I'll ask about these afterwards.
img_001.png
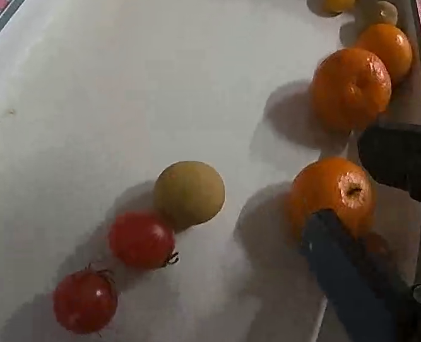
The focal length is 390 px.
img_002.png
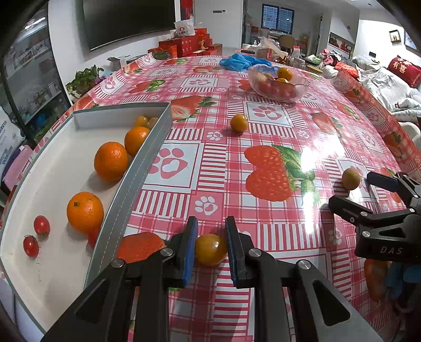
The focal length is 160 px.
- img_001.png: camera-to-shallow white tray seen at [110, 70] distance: 192 mm.
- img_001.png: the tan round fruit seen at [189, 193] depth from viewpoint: 148 mm.
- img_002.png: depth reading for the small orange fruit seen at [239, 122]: 189 mm.
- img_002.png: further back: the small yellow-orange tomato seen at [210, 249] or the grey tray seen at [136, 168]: The grey tray.
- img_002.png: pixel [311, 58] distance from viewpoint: 1678 mm.
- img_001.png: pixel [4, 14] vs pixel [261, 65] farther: Pixel [261, 65].
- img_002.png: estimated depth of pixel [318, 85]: 382 mm.
